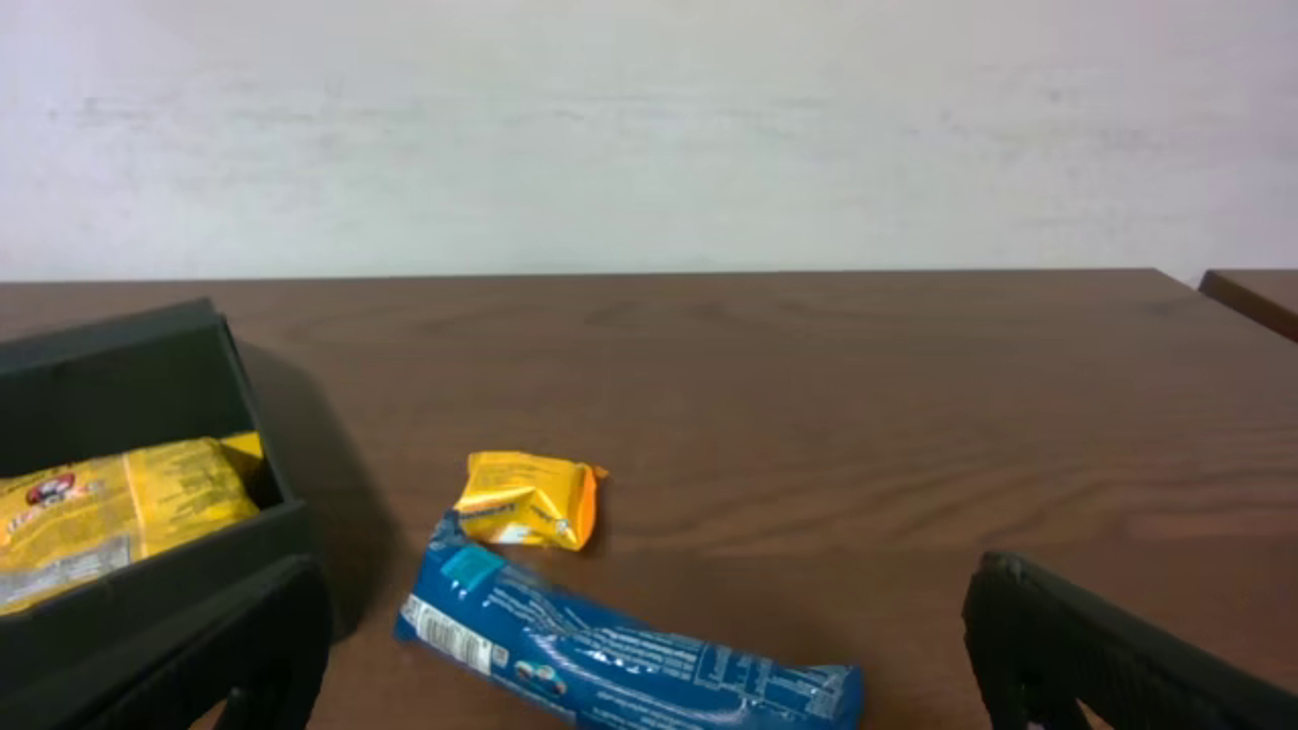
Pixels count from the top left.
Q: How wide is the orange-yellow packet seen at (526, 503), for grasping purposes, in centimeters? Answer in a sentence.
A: From the image, the width of the orange-yellow packet seen at (526, 503) is estimated at 4.4 centimeters.
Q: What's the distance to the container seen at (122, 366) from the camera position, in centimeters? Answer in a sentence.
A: In this image, the depth of the container seen at (122, 366) is roughly 32.6 centimeters.
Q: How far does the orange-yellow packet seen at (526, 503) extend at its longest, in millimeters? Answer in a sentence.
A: Judging from the image, the orange-yellow packet seen at (526, 503) is about 64 millimeters long.
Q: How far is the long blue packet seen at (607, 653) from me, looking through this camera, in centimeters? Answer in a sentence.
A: From the viewpoint of this photo, the long blue packet seen at (607, 653) is 22.8 centimeters away.
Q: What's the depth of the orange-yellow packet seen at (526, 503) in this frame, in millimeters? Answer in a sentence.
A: In camera coordinates, the orange-yellow packet seen at (526, 503) has a depth of 308 millimeters.
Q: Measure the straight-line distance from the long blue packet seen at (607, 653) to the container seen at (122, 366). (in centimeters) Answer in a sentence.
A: The segment joining the long blue packet seen at (607, 653) and the container seen at (122, 366) has a length of 28.5 centimeters.
